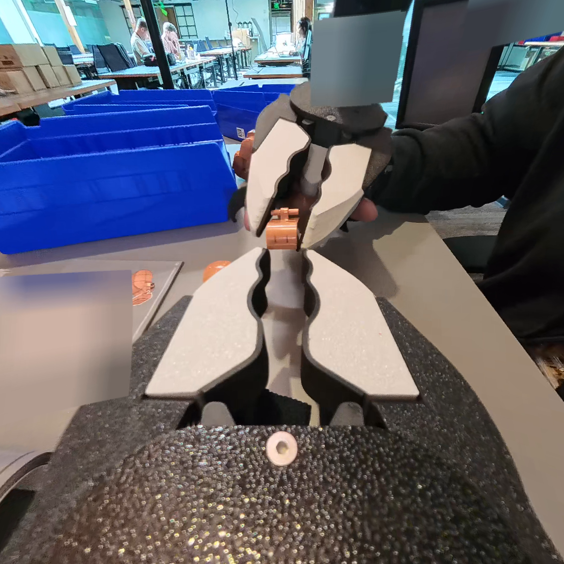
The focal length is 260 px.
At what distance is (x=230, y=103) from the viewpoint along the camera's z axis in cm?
77.7

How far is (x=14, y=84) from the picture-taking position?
6.029 feet

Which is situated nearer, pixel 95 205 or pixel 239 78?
pixel 95 205

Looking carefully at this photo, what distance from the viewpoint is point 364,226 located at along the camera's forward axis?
1.067 ft

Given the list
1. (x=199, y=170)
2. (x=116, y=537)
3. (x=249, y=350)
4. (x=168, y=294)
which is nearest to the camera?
(x=116, y=537)

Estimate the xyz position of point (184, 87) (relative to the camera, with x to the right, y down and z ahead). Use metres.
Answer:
(-1.616, -3.258, 4.169)

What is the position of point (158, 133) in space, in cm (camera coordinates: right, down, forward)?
(-20.4, -24.6, 41.6)

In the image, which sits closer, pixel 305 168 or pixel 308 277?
pixel 308 277

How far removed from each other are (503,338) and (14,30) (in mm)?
7728

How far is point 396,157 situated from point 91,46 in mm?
5210

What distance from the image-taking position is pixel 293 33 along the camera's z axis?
15.168ft

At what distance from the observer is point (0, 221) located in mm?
276

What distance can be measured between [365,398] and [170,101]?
2.933ft

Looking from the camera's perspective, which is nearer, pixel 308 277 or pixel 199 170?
pixel 308 277

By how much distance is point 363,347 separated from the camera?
7.5 centimetres

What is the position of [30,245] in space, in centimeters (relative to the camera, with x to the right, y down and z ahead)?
(-29.6, -4.5, 30.5)

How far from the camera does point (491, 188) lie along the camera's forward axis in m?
0.327

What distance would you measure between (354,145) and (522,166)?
27.0cm

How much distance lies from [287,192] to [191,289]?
13.3 cm

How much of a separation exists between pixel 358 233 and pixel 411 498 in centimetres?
30.0

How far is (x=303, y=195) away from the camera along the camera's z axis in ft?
0.703

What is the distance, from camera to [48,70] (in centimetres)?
205.6

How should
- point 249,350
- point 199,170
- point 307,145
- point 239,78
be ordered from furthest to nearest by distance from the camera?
point 239,78 → point 199,170 → point 307,145 → point 249,350
